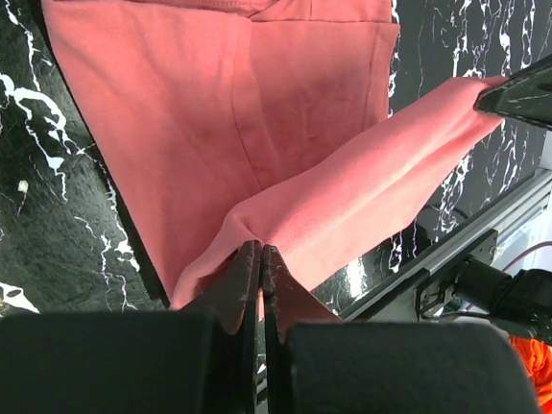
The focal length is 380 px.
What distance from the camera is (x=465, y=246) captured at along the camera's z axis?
56.3cm

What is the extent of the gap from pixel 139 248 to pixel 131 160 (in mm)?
64

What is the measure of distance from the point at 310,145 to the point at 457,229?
0.344m

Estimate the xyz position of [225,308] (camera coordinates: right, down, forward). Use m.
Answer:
(-0.011, 0.022, 0.082)

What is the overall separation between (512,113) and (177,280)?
254mm

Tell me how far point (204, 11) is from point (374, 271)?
1.117 feet

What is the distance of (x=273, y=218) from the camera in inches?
6.73

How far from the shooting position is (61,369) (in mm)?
31

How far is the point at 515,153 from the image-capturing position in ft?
1.861

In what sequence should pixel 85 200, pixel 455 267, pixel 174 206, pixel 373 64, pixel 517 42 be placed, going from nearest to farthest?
1. pixel 85 200
2. pixel 174 206
3. pixel 373 64
4. pixel 517 42
5. pixel 455 267

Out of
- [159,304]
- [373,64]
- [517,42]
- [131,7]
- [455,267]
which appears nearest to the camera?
[131,7]

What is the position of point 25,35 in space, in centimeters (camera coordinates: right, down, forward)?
(-12.4, -8.5, 18.0)

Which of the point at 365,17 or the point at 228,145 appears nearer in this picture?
the point at 228,145

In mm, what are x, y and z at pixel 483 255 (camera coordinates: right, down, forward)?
(330, 78, 599)

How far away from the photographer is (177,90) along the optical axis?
217 mm

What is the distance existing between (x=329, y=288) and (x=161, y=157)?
0.242 metres

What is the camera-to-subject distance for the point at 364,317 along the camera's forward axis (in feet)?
1.516

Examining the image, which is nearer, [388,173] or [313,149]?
[388,173]

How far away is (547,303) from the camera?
0.457m

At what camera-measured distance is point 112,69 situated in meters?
0.194

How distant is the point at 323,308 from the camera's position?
0.280 ft

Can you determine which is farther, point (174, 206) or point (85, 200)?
point (174, 206)

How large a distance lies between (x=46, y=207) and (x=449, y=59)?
0.395 meters
